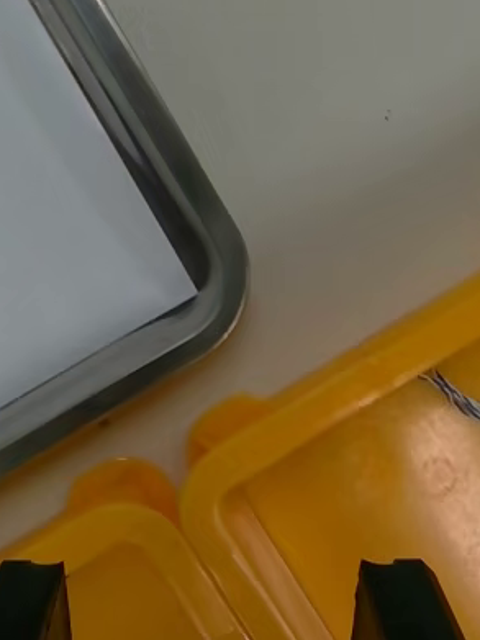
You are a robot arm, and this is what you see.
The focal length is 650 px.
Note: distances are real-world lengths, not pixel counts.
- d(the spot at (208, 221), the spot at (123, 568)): 169 mm
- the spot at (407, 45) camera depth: 288 mm
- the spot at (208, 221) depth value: 259 mm
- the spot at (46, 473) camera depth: 298 mm
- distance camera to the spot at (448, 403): 319 mm
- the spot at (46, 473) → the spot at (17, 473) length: 13 mm
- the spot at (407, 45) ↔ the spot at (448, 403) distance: 170 mm
